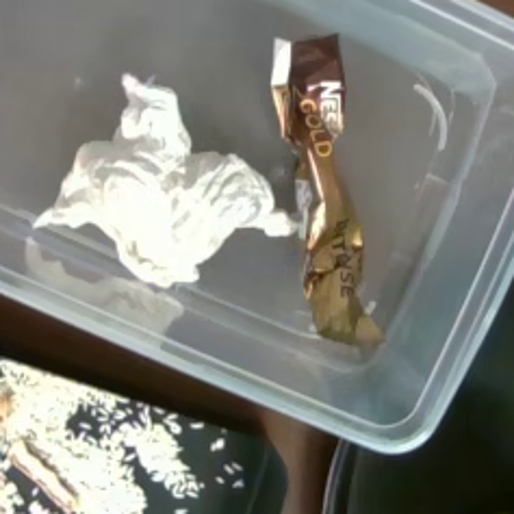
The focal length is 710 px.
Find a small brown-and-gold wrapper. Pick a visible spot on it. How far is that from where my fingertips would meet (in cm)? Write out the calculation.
Where the fingertips would meet: pixel (277, 431), depth ≈ 9.5 cm
Small brown-and-gold wrapper: pixel (326, 191), depth ≈ 35.8 cm
Ahead = object depth - fingertip depth = 35.8 - 9.5 = 26.3 cm
Right of the fingertips ≈ 2.2 cm
Down from the fingertips ≈ -2.9 cm
Straight-line distance = √(ahead² + right² + down²) = √(26.3² + 2.2² + (-2.9)²) = 26.6 cm
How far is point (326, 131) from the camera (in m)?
0.357
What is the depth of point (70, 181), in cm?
36.0
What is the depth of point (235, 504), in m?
0.390
